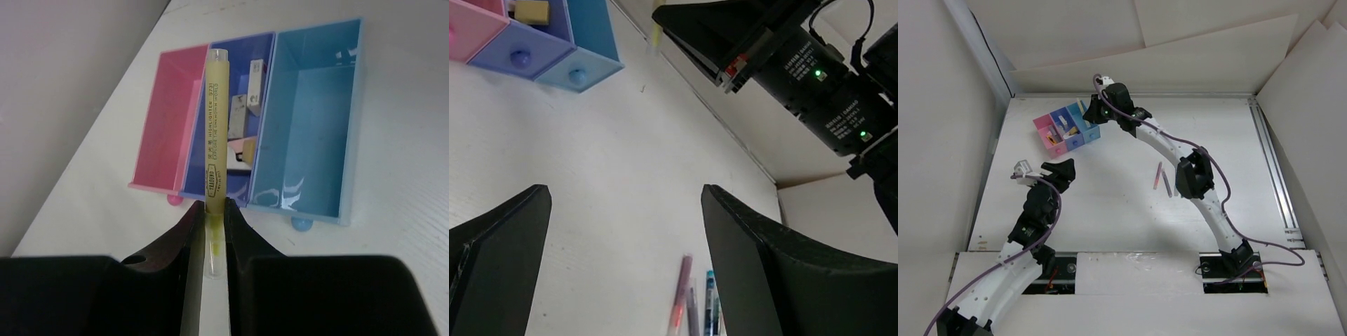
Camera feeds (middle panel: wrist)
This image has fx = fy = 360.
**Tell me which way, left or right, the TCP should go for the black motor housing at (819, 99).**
Right, that's it.

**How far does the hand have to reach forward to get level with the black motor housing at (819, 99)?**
The black motor housing at (819, 99) is 13 centimeters ahead.

